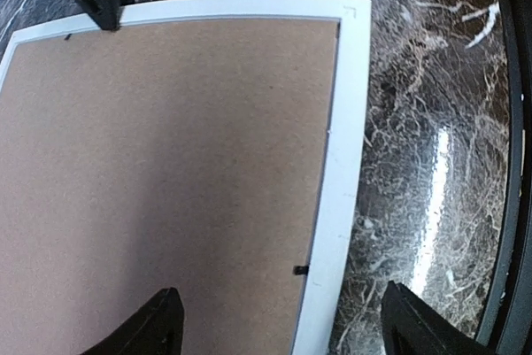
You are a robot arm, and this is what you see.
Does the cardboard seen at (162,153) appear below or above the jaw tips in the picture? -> above
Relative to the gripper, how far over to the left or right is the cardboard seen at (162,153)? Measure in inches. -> 2.9 in to the left
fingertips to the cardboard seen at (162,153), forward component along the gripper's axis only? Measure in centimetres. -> 9.8 cm
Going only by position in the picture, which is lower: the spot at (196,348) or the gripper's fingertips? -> the spot at (196,348)
